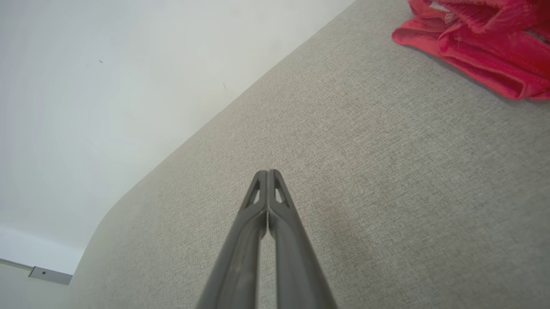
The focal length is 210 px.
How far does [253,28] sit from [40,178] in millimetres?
888

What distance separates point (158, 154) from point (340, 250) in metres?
0.723

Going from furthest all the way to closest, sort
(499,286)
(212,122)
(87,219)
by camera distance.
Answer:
(87,219), (212,122), (499,286)

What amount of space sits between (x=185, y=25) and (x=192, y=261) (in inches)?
20.83

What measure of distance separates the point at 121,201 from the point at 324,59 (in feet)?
1.785

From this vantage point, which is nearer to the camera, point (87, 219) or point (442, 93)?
point (442, 93)

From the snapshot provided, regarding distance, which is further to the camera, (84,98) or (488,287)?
(84,98)

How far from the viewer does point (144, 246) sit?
0.965 ft

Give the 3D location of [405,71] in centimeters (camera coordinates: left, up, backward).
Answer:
(-11.4, 8.7, -18.4)

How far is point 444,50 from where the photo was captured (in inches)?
6.15

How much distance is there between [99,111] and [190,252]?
607mm

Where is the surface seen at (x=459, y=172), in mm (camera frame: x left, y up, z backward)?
(-112, -1, -126)

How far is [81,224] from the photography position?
0.874 metres

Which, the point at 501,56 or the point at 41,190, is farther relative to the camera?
the point at 41,190

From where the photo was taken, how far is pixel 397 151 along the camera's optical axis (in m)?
0.154

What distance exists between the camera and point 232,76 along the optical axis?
0.577 m

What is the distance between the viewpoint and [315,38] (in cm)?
35.6

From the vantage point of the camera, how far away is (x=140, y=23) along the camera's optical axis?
0.474m

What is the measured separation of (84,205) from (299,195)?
100.6cm

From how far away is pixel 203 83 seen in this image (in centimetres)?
58.0

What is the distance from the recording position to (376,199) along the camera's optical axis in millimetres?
147

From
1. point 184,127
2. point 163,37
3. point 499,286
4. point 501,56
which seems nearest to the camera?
point 499,286

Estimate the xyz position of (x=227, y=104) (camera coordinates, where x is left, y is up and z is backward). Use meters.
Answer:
(0.145, 0.198, -0.626)
